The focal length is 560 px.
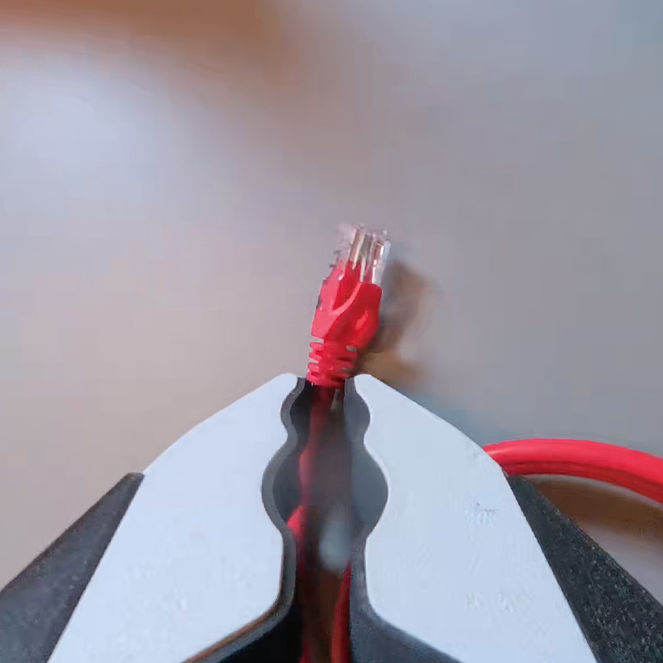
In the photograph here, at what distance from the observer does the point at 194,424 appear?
153 millimetres

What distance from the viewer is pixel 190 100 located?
0.161 meters

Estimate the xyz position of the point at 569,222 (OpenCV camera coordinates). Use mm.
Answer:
(59, -26, 146)

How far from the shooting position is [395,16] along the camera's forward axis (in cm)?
15.6

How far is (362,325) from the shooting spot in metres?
0.138

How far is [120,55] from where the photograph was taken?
0.165 meters

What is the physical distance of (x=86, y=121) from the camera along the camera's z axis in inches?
6.49

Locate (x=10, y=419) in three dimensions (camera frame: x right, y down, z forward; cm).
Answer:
(-9.4, 2.7, 15.9)

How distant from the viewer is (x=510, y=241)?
0.147m

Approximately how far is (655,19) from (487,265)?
0.068m

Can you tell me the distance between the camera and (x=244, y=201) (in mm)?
157

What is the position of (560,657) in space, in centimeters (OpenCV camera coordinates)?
(2.7, 3.9, 6.1)

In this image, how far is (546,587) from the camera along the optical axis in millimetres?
71
